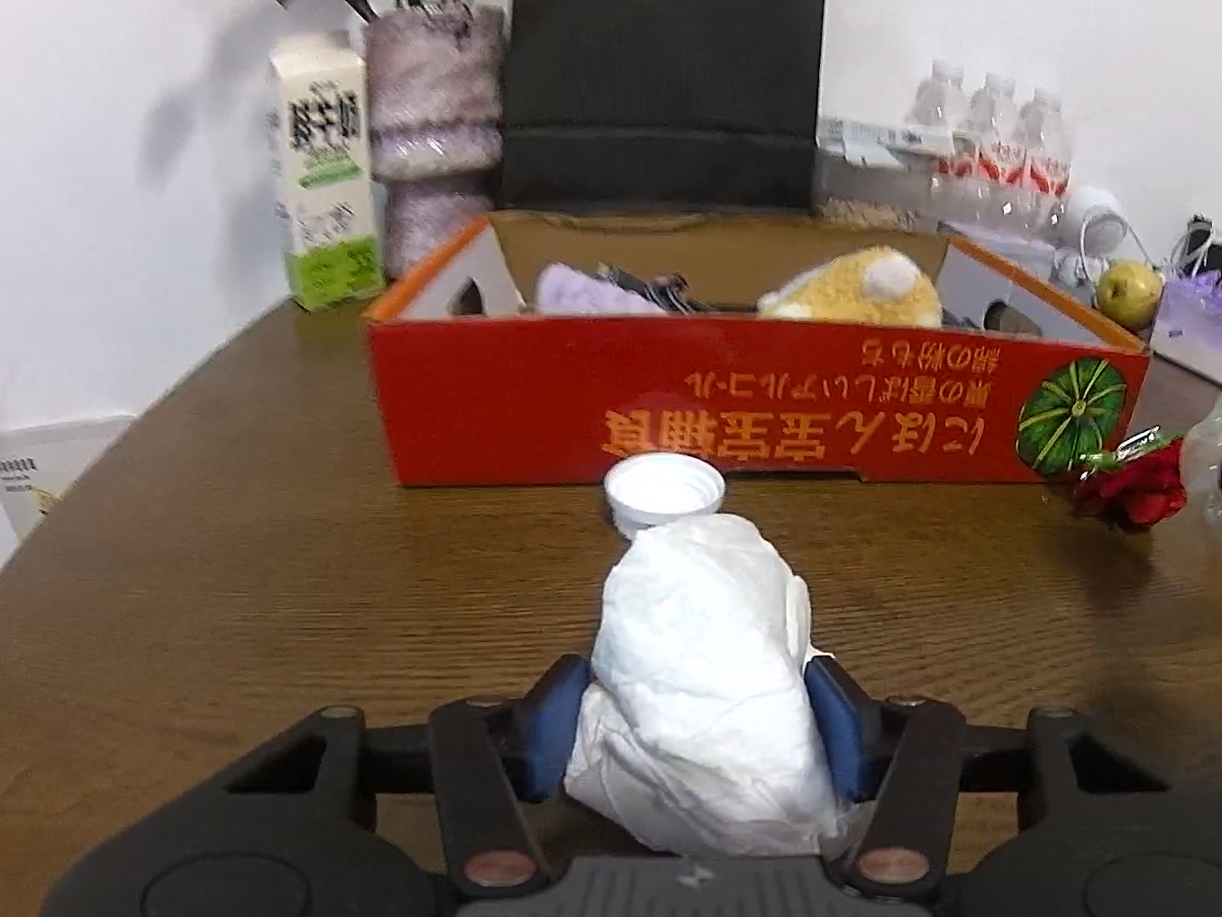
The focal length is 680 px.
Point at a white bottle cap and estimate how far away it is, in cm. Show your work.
Location: (664, 492)
Endpoints: (608, 505), (717, 470)
Apparent size = sqrt((717 - 608)**2 + (505 - 470)**2) = 114 px
True size ~ 4.0 cm
Distance = focal length * true size / apparent size = 680 * 4.0 / 114 = 23.9 cm
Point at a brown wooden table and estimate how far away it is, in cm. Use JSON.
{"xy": [252, 555], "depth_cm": 21.3}
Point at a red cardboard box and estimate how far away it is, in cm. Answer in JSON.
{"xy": [757, 411], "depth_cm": 24.5}
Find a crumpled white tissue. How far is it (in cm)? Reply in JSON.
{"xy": [703, 673], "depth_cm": 12.6}
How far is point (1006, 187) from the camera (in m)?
0.57
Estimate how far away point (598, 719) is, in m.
0.13
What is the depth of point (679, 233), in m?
0.41
